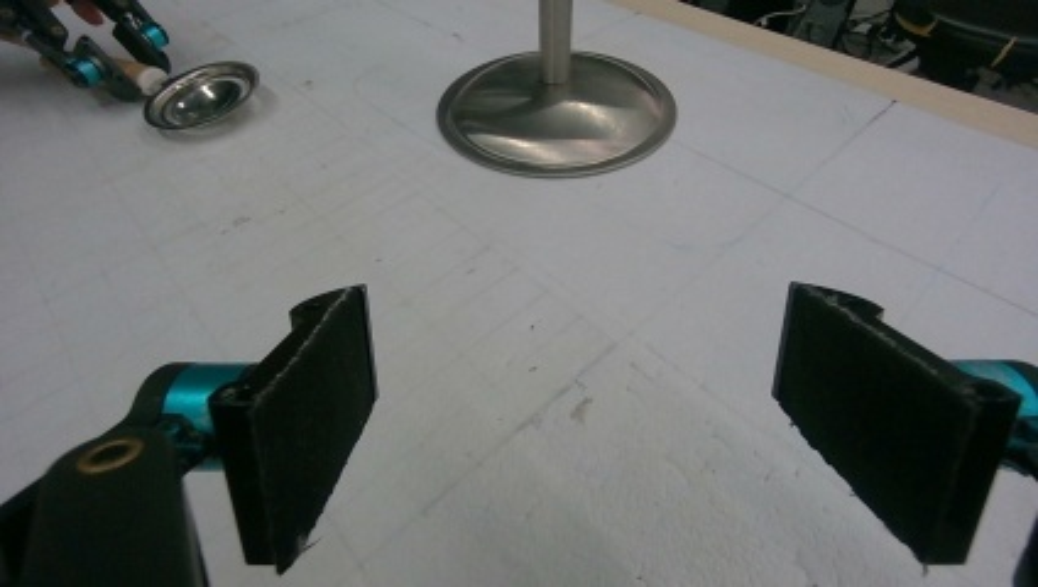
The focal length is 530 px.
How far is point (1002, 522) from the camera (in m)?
0.159
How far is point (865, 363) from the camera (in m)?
0.079
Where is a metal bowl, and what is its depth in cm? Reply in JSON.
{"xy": [199, 96], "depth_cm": 34.4}
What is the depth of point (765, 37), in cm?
38.7
